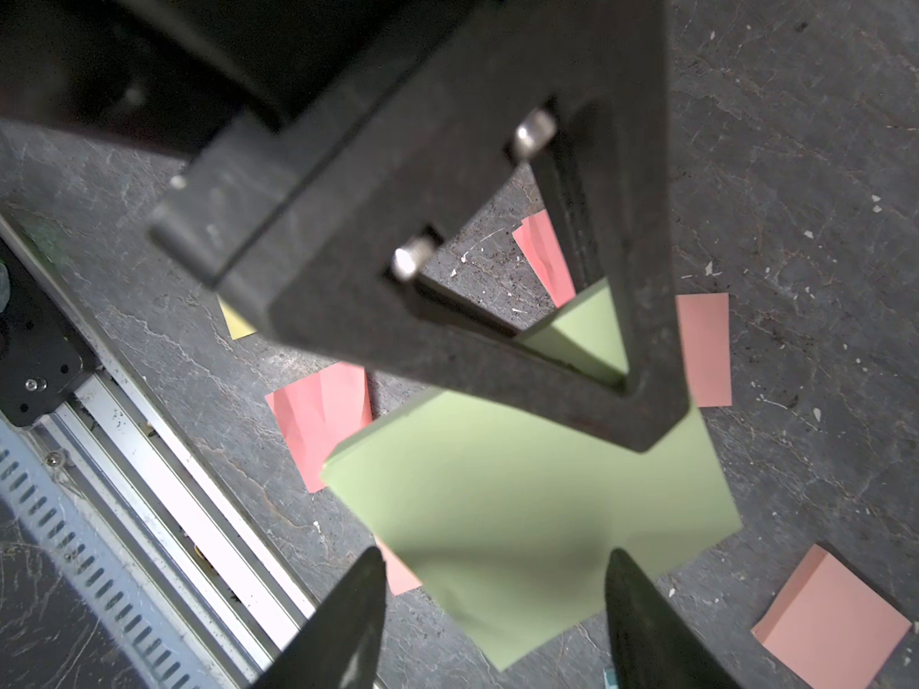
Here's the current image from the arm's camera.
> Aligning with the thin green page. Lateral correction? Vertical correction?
right: 0.0 inches and up: 0.8 inches
